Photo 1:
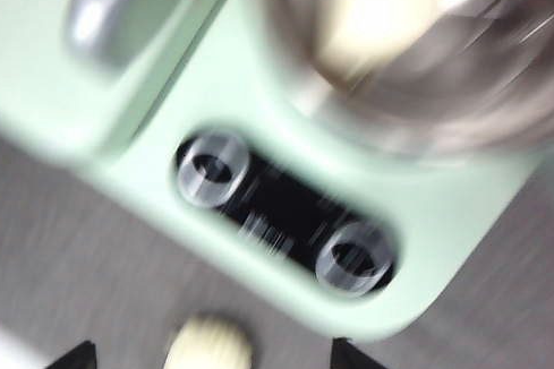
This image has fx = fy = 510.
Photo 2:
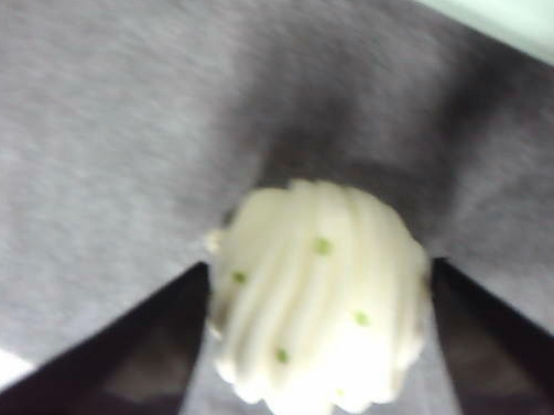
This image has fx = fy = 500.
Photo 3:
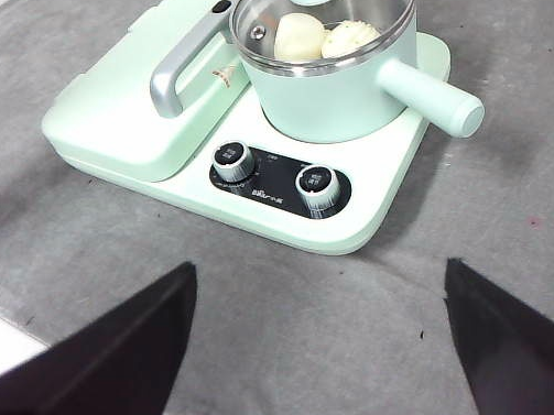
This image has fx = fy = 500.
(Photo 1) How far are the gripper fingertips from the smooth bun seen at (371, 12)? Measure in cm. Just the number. 15.0
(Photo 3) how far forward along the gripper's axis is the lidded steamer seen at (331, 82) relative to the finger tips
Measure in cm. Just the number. 27.0
